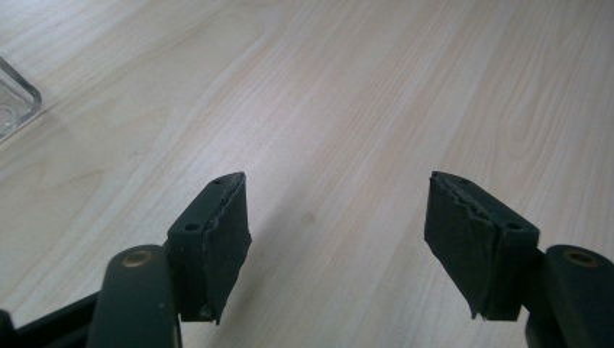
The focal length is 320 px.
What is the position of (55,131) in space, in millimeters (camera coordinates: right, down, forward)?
(-113, -19, 139)

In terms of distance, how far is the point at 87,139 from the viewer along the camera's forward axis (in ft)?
0.462

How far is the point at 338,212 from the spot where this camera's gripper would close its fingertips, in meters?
0.039

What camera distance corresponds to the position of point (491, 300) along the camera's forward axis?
0.229 feet

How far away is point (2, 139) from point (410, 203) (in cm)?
18.7

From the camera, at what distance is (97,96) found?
14.9 centimetres

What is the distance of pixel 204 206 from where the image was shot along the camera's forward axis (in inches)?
3.14

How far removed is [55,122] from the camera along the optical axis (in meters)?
0.141

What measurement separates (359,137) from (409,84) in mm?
51

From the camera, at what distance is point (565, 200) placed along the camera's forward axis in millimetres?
178

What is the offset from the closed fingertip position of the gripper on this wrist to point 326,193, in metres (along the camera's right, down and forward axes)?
(0.000, 0.002, 0.039)

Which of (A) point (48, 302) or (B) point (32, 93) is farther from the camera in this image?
(B) point (32, 93)

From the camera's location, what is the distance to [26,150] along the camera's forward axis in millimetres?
135

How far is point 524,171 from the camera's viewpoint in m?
0.180

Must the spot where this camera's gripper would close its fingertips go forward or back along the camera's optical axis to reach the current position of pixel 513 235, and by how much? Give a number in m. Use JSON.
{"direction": "back", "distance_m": 0.050}

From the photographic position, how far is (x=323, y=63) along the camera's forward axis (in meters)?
0.181

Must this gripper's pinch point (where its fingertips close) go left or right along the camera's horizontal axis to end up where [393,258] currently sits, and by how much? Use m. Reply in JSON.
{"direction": "right", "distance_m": 0.031}

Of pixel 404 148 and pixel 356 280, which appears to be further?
pixel 404 148

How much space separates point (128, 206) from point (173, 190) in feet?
0.063

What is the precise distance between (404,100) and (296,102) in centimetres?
6.4

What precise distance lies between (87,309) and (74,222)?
86mm

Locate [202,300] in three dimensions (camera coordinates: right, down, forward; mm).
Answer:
(-23, 28, 69)

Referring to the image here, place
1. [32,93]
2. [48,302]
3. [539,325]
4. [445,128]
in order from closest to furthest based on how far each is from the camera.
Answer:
[539,325] < [48,302] < [32,93] < [445,128]

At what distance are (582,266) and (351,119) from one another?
0.403ft

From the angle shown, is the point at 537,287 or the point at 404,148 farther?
the point at 404,148

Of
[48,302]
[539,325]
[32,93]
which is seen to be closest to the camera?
[539,325]

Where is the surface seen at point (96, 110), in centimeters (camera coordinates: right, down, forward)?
(-9.9, -3.0, 14.6)
